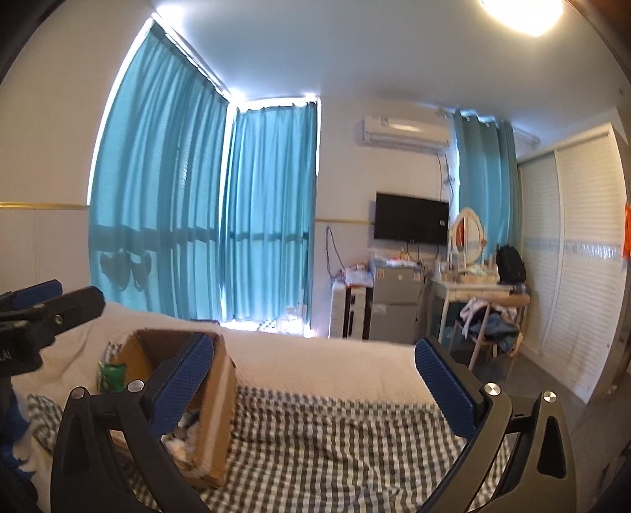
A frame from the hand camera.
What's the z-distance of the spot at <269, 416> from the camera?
41 cm
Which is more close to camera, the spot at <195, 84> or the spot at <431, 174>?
the spot at <195, 84>
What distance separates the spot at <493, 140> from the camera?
184 cm
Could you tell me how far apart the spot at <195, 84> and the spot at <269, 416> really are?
217 cm
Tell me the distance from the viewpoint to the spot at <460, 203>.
200 cm
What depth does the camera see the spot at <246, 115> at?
220 cm
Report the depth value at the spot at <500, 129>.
181 cm
